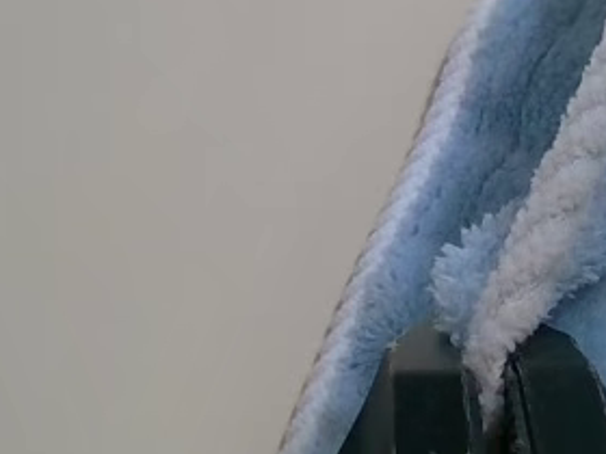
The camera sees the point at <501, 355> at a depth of seventy-six millimetres.
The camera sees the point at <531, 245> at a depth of seventy-nine millimetres.
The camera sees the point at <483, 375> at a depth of seventy-five millimetres.
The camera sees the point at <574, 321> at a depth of eighty-four millimetres.
